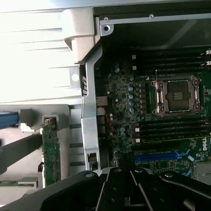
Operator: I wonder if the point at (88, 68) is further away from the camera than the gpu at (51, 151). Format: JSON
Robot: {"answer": false}
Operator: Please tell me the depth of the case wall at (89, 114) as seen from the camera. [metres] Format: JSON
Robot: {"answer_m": 0.192}
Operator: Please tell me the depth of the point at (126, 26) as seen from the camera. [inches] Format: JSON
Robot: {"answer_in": 7.8}
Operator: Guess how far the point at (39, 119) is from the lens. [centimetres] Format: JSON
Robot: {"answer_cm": 36.0}
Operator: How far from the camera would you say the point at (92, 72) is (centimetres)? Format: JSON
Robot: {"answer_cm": 20.4}
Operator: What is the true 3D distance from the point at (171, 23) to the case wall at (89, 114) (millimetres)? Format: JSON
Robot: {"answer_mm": 151}
